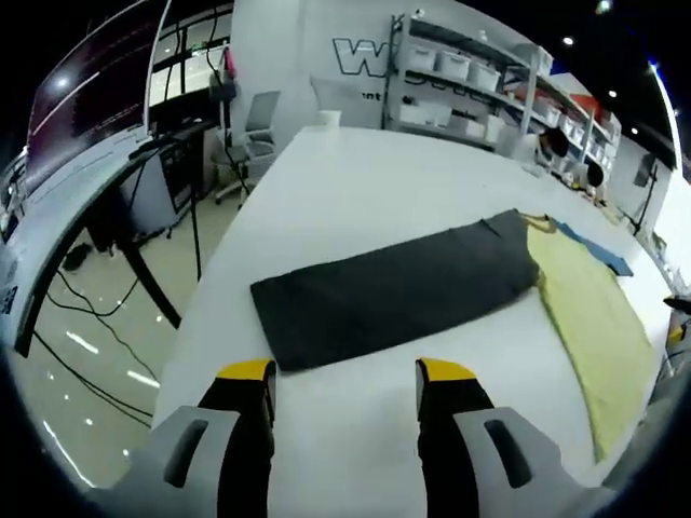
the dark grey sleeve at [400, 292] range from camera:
7.9in
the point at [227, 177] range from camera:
78.9in
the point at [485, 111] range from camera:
83.6in
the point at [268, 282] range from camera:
7.8in
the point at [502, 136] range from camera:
58.1in
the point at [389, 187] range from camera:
15.1in
